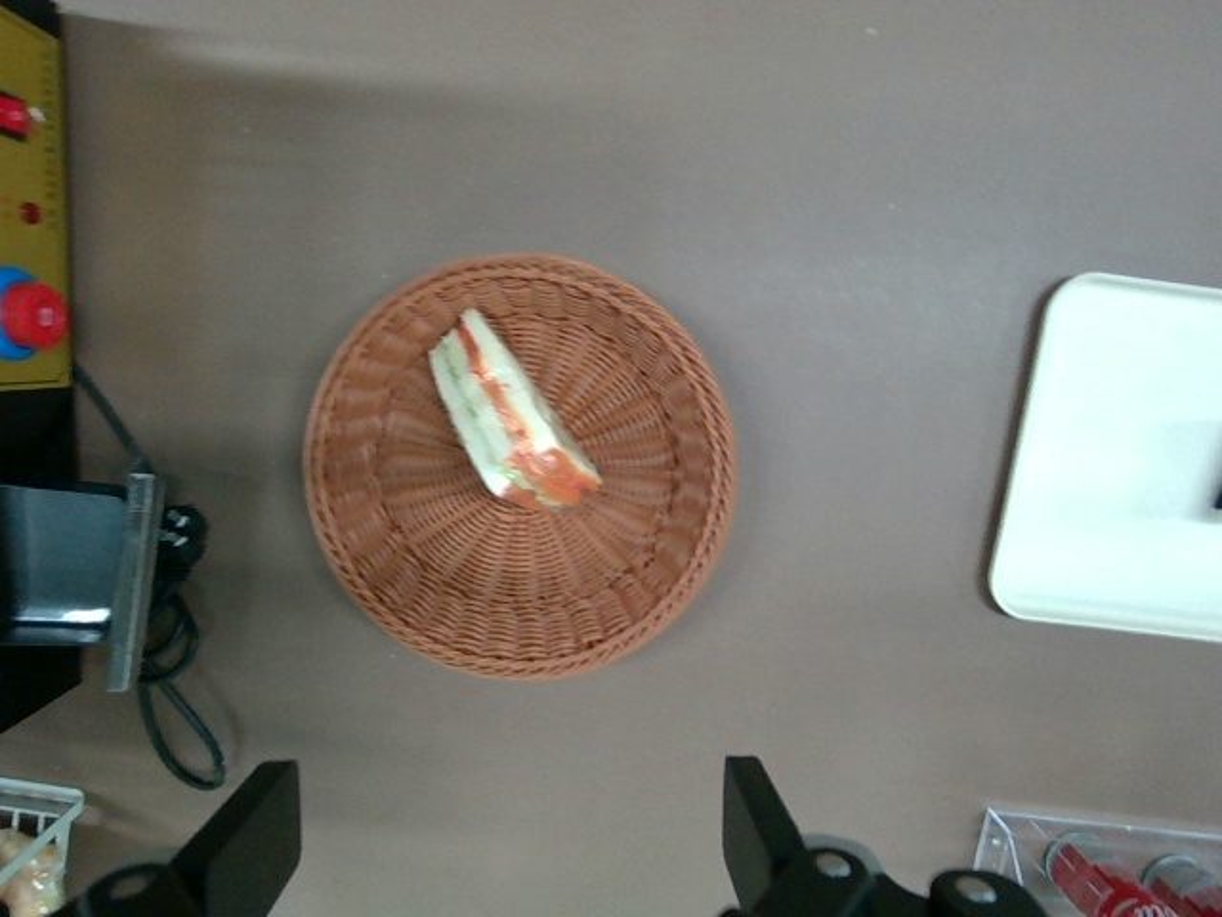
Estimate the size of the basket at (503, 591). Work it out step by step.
Real size ≈ 29.1 cm
Edges: (306, 466), (734, 466)
Apparent size = 734 − 306 = 428 px
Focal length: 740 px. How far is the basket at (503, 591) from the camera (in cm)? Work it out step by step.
Depth = focal length × real size ÷ apparent size = 740 × 29.1 ÷ 428 = 50.3 cm
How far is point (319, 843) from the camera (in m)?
0.60
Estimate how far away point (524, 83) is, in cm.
51.8
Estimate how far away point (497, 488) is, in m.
0.42
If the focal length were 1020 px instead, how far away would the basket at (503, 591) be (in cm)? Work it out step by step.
Depth = focal length × real size ÷ apparent size = 1020 × 29.1 ÷ 428 = 69.4 cm
